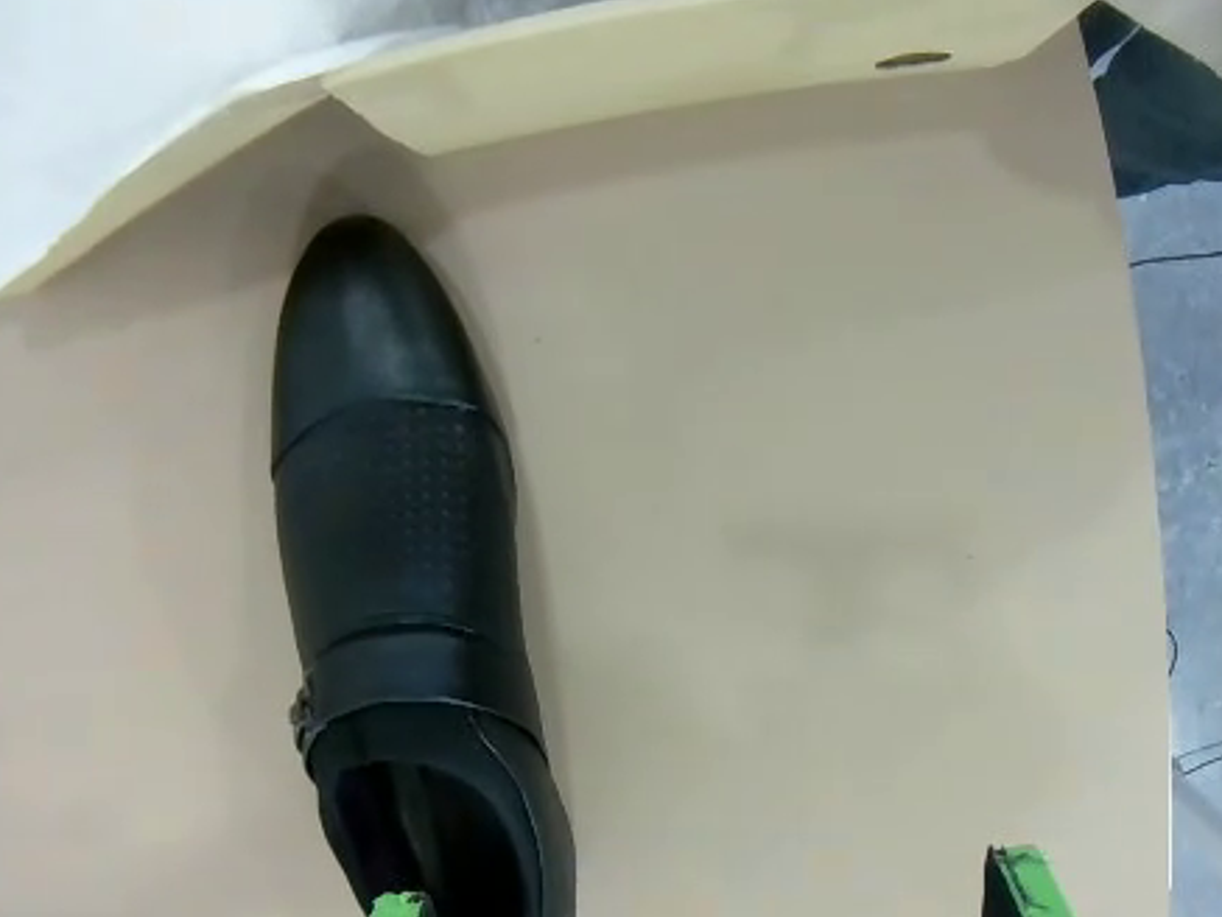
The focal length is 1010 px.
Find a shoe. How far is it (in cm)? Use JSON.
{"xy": [415, 624], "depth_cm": 28.9}
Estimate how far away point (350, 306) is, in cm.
30.7
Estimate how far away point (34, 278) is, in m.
0.294
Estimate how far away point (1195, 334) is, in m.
1.235
